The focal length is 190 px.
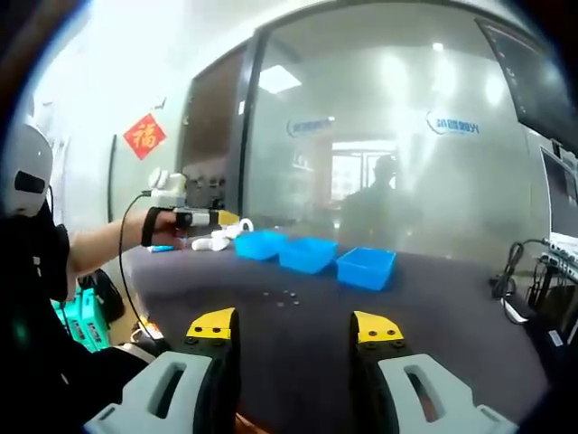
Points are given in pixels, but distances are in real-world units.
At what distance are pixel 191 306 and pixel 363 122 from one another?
82.8 cm

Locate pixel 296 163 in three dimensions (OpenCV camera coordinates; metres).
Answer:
(-0.010, -0.281, 0.864)

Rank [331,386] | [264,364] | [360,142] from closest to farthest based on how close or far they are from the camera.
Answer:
1. [331,386]
2. [264,364]
3. [360,142]

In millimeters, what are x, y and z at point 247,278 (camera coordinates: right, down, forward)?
(-119, 125, 419)

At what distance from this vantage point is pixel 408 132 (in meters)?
0.59

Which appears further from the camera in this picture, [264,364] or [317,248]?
[317,248]

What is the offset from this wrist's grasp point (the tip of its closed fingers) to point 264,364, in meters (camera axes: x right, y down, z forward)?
(-0.052, 0.109, 0.049)

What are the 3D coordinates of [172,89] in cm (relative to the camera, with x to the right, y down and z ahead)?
(-122.3, -128.9, 120.0)

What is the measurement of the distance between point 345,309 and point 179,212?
0.34m

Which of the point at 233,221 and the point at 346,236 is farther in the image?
the point at 346,236

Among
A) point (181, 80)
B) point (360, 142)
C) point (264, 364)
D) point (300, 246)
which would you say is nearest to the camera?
point (264, 364)

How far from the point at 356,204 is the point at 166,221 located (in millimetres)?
662

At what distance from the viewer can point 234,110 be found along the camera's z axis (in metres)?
0.98

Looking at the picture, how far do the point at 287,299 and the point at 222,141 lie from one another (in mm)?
1232

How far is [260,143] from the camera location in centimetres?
96.3

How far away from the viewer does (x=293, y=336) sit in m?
0.23

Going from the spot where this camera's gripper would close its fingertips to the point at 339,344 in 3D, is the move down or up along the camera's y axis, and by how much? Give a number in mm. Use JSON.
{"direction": "down", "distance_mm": 107}

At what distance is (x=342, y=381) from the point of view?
153 mm

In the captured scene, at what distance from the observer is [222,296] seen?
1.070 feet

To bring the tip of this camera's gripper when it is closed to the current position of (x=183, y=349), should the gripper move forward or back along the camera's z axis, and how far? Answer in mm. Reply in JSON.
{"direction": "back", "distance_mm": 70}

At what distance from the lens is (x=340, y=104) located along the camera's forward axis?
0.71m

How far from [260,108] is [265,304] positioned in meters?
1.03

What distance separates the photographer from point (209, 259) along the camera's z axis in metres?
0.52

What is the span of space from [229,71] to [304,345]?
1729mm

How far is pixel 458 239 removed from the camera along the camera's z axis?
1.771 feet

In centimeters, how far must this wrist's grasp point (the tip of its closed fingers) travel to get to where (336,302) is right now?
23.0

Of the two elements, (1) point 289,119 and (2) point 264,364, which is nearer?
(2) point 264,364
